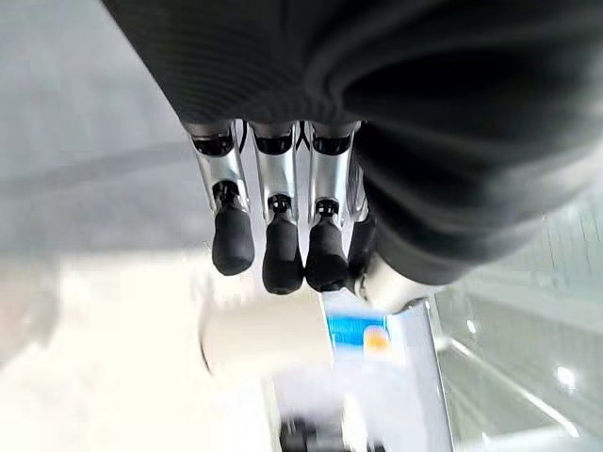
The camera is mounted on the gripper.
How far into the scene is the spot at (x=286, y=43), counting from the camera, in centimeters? ~4.9 centimeters.
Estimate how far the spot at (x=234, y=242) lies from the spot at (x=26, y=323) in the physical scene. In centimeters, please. ~10.0 centimeters.
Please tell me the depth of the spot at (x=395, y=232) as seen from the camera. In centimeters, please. ~8.3 centimeters.
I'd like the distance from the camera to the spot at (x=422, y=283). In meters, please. ~0.100 meters.
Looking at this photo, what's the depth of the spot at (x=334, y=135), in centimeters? ~11.8 centimeters.
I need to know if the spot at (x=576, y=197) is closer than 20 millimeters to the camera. No.
